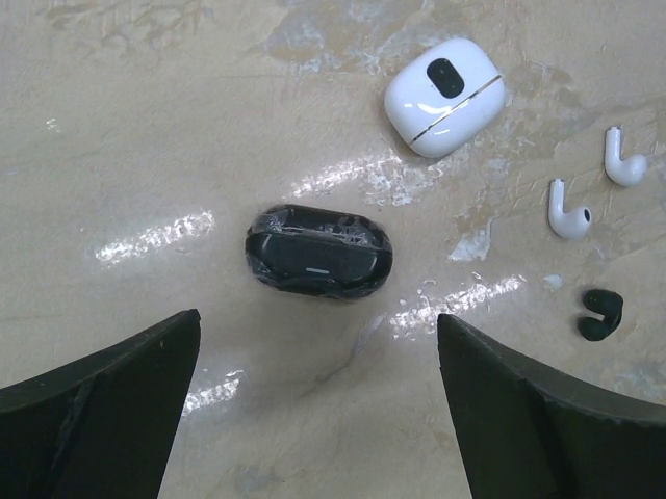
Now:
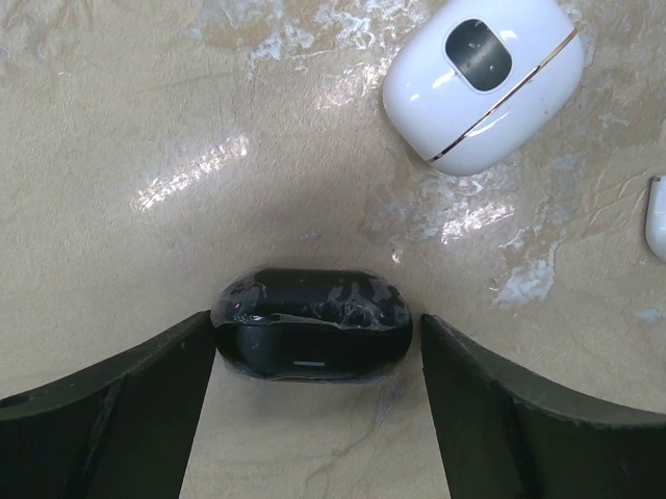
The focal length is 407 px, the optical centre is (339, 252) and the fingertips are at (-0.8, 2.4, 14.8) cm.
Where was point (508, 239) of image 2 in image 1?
[459, 212]
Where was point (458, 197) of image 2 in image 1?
[427, 177]
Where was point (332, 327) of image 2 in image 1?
[339, 241]
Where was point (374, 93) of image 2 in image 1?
[376, 102]
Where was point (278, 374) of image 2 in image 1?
[292, 278]
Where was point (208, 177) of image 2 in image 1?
[255, 141]
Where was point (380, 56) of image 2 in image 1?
[382, 81]
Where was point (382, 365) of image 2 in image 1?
[370, 280]
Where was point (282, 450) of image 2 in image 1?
[274, 373]
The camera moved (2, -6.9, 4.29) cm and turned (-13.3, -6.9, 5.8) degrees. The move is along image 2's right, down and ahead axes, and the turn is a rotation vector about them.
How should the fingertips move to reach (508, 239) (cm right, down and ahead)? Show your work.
Match in image 1: (459, 212)
Lens distortion: small
Corrected for the turn = (459, 212) rotated by (13.3, 6.9, -5.8) degrees = (513, 92)
Shift in y = 92 − 239 = -147 px
Pixels from centre = 92 − 252 = -160 px
Depth = (focal length × move down − pixels from centre × move ahead) ÷ shift = (407 × (-6.9) − (-160) × 4.29) ÷ (-147) = (-2808.3 − (-686.4)) ÷ (-147) = -2121.9 ÷ (-147) = 14.4 cm
Right of the camera = (x − centre x) × depth ÷ focal length = (508 − 339) × 14.4 ÷ 407 = 6.0 cm
Down from the camera = (y − centre y) × depth ÷ focal length = (239 − 252) × 14.4 ÷ 407 = -0.5 cm
Offset = (right, down, depth) − fingertips = (6.0, -0.5, 14.4) − (-0.8, 2.4, 14.8) = (6.8, -2.9, -0.4) cm
If I closed now, would that point be between the fingertips? no
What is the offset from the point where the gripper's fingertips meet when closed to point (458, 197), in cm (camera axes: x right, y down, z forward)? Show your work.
Match in image 1: (427, 177)
Lens distortion: small
Corrected for the turn = (427, 177) rotated by (13.3, 6.9, -5.8) degrees = (475, 56)
Shift in y = 56 − 197 = -141 px
Pixels from centre = 56 − 252 = -196 px
Depth = (focal length × move down − pixels from centre × move ahead) ÷ shift = (407 × (-6.9) − (-196) × 4.29) ÷ (-141) = (-2808.3 − (-840.84)) ÷ (-141) = -1967.46 ÷ (-141) = 14.0 cm
Right of the camera = (x − centre x) × depth ÷ focal length = (458 − 339) × 14.0 ÷ 407 = 4.1 cm
Down from the camera = (y − centre y) × depth ÷ focal length = (197 − 252) × 14.0 ÷ 407 = -1.9 cm
Offset = (right, down, depth) − fingertips = (4.1, -1.9, 14.0) − (-0.8, 2.4, 14.8) = (4.9, -4.3, -0.8) cm
If I closed now, would that point be between the fingertips? no
